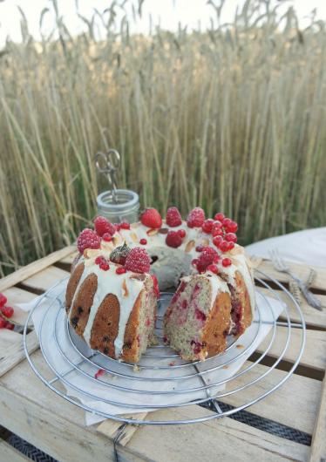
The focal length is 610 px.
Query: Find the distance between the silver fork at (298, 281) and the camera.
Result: 80.1 cm
